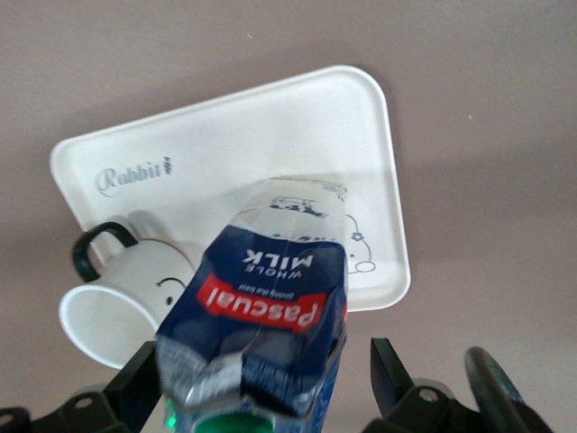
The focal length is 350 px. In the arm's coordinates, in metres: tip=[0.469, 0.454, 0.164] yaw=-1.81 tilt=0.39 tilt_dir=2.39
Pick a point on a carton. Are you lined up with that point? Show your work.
Carton: at (261, 316)
Going straight down, the gripper lands at: (313, 203)
Gap right in the image ≈ 0.003 m
Gap up in the image ≈ 0.033 m (as if seen from straight overhead; perspective puts the point's pixel below the landing spot)
Image right, in the arm's axes = (cos(yaw), sin(yaw)) = (cos(-1.81), sin(-1.81)) = (-0.237, -0.972)
Image up, in the arm's axes = (-sin(yaw), cos(yaw)) = (0.972, -0.237)
Move = gap right * image right + gap up * image up = 0.003 * (-0.237, -0.972) + 0.033 * (0.972, -0.237) = (0.031, -0.011) m
Target = tip + move = (0.469, 0.454) + (0.031, -0.011) = (0.500, 0.443) m
Length of the move = sqrt(0.031^2 + (-0.011)^2) = 0.033 m
Lined up (within 0.02 m)? 0.033 >= 0.02, so no
